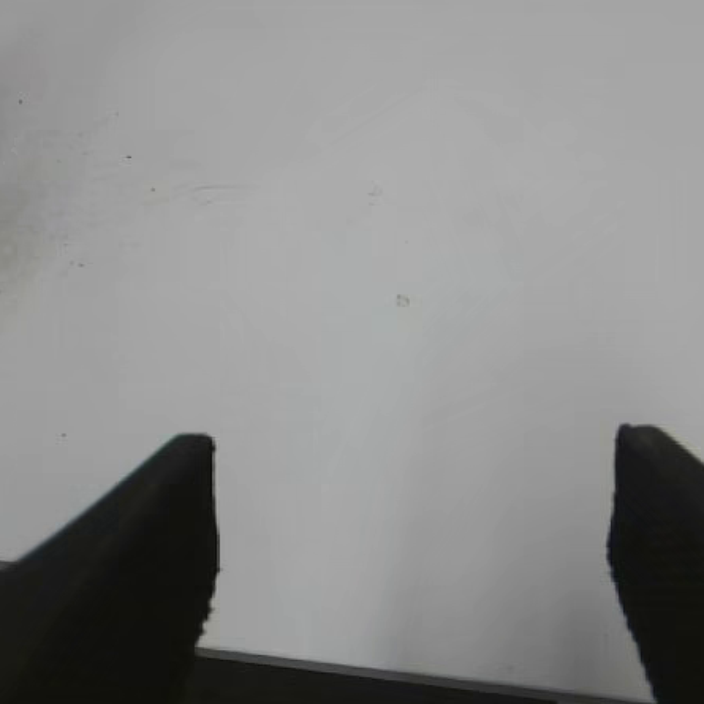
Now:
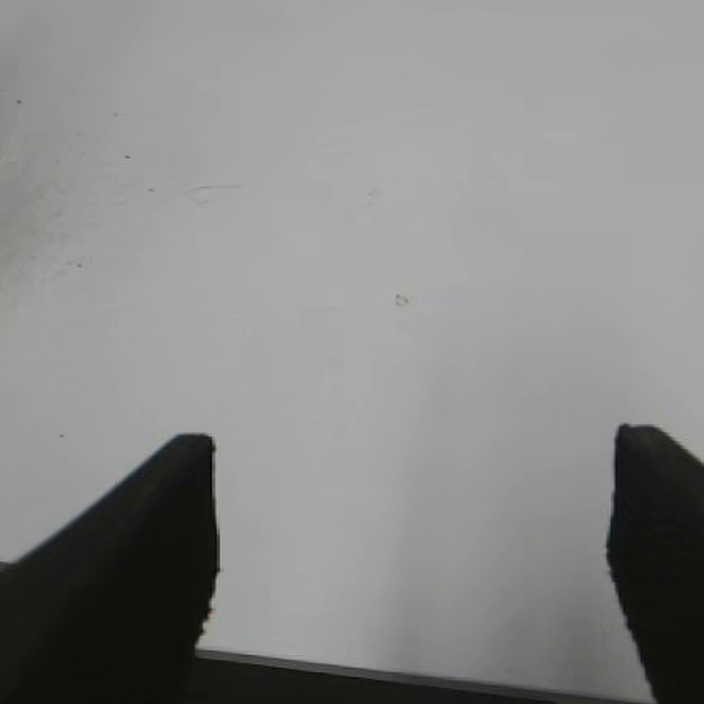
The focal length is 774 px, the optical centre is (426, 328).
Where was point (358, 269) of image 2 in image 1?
[359, 270]
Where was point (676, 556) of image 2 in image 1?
on the gripper
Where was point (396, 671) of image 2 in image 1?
[398, 671]
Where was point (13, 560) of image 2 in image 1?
[14, 559]
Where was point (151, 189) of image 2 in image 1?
[152, 189]
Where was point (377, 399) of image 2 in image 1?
[379, 399]
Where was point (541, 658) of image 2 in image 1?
[543, 659]
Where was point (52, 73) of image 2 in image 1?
[53, 73]
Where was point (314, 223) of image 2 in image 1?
[315, 224]
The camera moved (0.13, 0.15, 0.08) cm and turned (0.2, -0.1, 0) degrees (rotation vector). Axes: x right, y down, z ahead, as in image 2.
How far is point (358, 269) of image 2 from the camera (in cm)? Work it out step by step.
In image 1: (359, 270)
Lens distortion: small
Corrected for the turn = (359, 270) rotated by (-0.2, 0.1, 0) degrees = (360, 273)
Disparity in y = 273 − 269 = 4 px, too small to triangulate
Estimated depth ≈ 43.8 cm
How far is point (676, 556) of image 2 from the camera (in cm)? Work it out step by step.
In image 1: it moves with the camera, so can't triangulate
Estimated depth ≈ 9.6 cm
